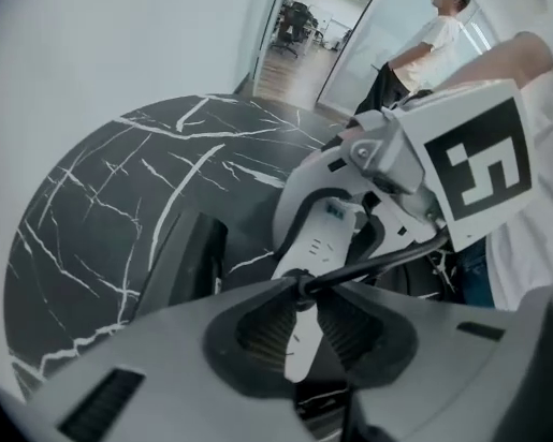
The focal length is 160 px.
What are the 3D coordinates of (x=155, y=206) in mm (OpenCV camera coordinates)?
(-129, -12, 156)

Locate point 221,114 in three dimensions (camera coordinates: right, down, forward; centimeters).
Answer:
(-9.6, -17.2, 23.2)

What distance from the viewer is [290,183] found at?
4.39 inches

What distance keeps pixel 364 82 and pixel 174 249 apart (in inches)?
96.99

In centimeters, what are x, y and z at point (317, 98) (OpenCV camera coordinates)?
(50.3, -165.1, 176.1)

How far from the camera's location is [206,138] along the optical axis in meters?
0.205

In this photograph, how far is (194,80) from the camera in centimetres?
58.4

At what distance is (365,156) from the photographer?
0.244 ft

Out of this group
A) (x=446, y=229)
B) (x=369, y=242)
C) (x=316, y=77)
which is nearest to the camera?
(x=446, y=229)

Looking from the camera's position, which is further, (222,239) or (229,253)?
(229,253)

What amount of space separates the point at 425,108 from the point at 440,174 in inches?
1.25

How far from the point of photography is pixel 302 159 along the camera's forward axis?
234 millimetres

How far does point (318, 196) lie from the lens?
4.25 inches

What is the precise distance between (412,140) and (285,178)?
0.168 metres

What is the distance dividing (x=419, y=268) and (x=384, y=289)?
0.098 metres

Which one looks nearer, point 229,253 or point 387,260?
point 387,260

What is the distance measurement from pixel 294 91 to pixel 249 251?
2271 millimetres

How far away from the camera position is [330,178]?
97 millimetres

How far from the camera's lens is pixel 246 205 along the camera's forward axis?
7.15 inches

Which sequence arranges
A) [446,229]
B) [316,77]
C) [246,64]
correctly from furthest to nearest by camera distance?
1. [316,77]
2. [246,64]
3. [446,229]

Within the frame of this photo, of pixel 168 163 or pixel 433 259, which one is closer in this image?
pixel 168 163

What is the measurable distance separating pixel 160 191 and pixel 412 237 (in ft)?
0.809

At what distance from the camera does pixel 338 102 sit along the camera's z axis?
171.2 centimetres
